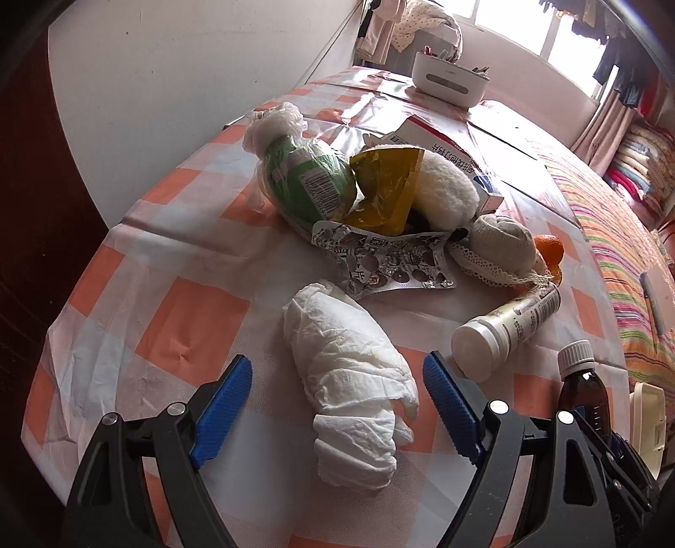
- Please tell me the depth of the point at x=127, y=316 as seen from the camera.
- 0.120 m.
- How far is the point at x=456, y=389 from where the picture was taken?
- 0.085 m.
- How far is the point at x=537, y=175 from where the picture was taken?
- 0.351 m.
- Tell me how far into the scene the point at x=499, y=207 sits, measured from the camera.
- 0.241 m.
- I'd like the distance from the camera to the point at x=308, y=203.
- 0.151 m.
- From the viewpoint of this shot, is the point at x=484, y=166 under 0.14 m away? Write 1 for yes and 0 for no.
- 0
